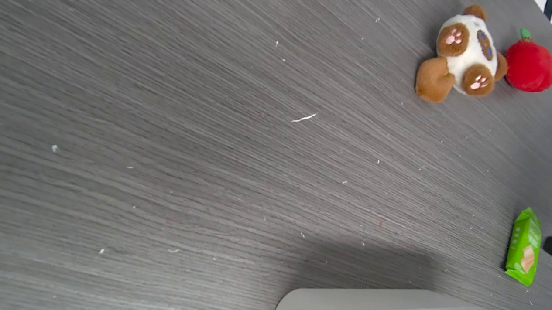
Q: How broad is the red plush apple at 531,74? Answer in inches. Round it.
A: 3 in
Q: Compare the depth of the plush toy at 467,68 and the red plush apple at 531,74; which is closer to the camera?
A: the plush toy
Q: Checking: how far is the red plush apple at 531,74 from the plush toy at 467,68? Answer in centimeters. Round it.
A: 14 cm
